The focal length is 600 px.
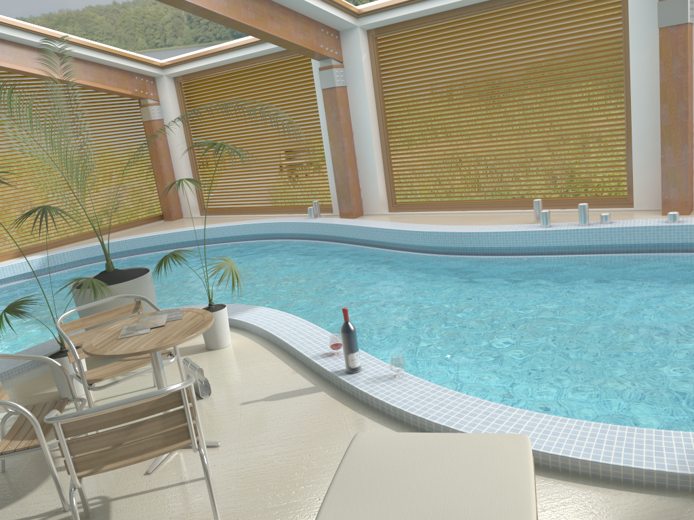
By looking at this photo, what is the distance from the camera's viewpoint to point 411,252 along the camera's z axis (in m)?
8.40

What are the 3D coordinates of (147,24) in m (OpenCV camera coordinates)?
(-5.68, -6.72, 17.10)

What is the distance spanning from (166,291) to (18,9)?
1272cm

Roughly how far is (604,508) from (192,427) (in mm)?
1766

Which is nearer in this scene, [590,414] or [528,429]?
[528,429]

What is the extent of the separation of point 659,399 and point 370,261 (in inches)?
191

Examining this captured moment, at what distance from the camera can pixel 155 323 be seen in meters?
3.37

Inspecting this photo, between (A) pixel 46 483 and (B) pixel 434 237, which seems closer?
(A) pixel 46 483

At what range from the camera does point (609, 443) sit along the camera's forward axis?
2.78 meters

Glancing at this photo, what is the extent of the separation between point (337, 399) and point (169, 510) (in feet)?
4.06

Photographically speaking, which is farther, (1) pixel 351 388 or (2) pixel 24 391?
(2) pixel 24 391

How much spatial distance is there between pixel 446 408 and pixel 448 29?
7.37m

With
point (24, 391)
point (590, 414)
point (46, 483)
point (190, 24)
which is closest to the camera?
point (46, 483)

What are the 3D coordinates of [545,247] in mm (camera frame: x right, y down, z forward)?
(2425, -153, 7327)

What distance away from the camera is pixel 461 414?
3.23 meters

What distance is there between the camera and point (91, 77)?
11.7m

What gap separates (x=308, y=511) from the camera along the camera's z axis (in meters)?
2.73

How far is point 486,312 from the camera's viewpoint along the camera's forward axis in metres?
5.67

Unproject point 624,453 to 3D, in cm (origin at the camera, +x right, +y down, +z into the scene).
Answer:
(124, 87, 269)

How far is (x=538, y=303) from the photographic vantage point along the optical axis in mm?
5707

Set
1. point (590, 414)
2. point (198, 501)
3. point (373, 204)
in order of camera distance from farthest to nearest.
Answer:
point (373, 204)
point (590, 414)
point (198, 501)

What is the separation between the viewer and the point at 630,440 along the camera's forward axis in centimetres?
278

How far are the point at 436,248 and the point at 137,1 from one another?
13.4 m
